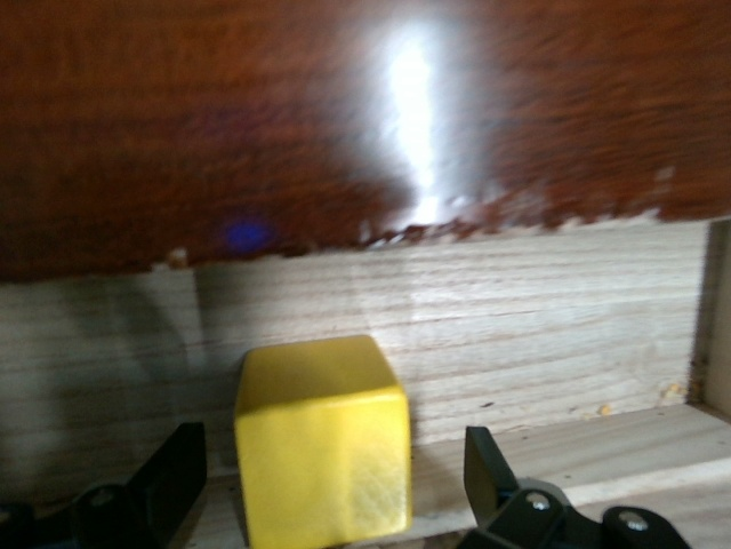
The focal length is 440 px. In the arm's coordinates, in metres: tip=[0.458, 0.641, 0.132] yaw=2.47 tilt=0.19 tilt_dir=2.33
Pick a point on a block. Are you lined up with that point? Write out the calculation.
Block: at (322, 451)
Where the gripper would land: (339, 437)
Gap right in the image ≈ -0.010 m
Gap up in the image ≈ 0.015 m (measured in the arm's xy plane; from this camera angle, the point appears below the landing spot)
Image right, in the arm's axes = (cos(yaw), sin(yaw)) = (cos(2.47), sin(2.47)) = (-0.783, 0.622)
Image up, in the arm's axes = (-sin(yaw), cos(yaw)) = (-0.622, -0.783)
Move = gap right × image right + gap up × image up = -0.010 × (-0.783, 0.622) + 0.015 × (-0.622, -0.783) = (-0.001, -0.018) m
New position = tip + move = (0.458, 0.641) + (-0.001, -0.018) = (0.457, 0.623) m
Length of the move = √((-0.001)² + (-0.018)²) = 0.018 m
Lined up (within 0.02 m)? 0.018 < 0.02, so yes
